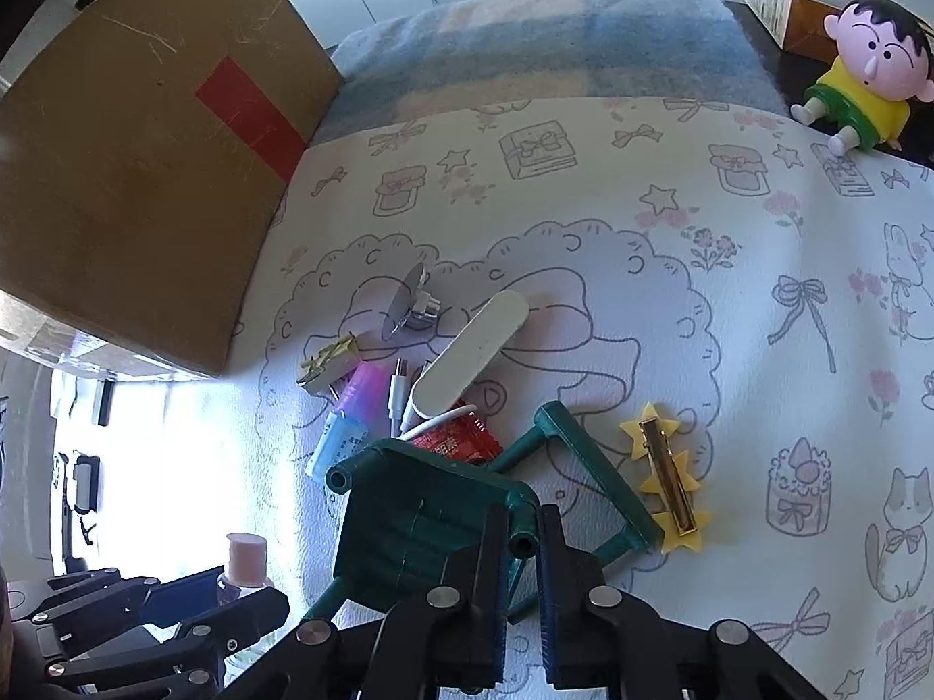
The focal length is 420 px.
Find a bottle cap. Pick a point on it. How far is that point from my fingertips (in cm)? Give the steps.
Where the fingertips would meet: at (520, 524), depth ≈ 12.9 cm
Bottle cap: at (370, 383), depth ≈ 17.3 cm
Ahead = object depth - fingertip depth = 17.3 - 12.9 = 4.4 cm
Right of the fingertips ≈ -6.5 cm
Down from the fingertips ≈ -4.8 cm
Total distance = sqrt(ahead^2 + right^2 + down^2) = sqrt(4.4^2 + (-6.5)^2 + (-4.8)^2) = 9.2 cm
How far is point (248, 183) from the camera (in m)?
0.197
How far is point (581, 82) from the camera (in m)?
0.200
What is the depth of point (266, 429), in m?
0.195
